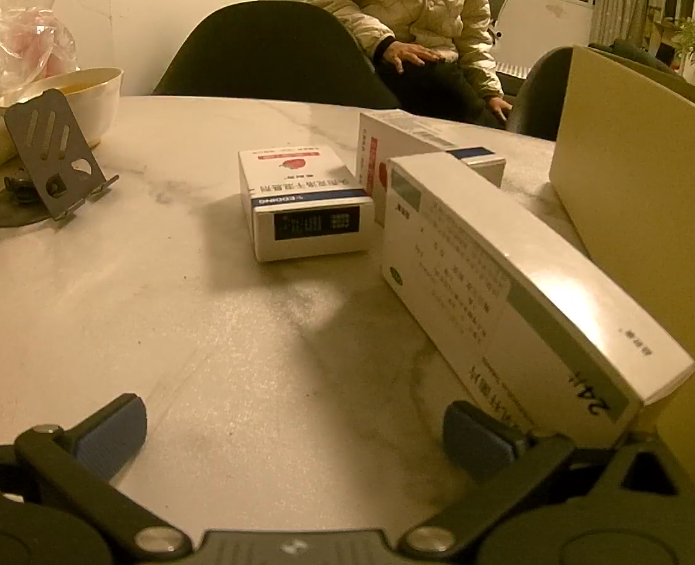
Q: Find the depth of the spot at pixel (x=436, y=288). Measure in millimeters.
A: 176
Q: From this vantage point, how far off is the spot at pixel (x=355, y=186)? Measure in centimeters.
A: 23.6
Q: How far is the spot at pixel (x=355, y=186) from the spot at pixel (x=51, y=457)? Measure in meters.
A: 0.194
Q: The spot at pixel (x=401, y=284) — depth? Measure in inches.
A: 8.0
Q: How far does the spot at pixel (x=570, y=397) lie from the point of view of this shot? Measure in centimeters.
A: 11.2
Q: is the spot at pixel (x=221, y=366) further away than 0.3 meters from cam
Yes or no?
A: No
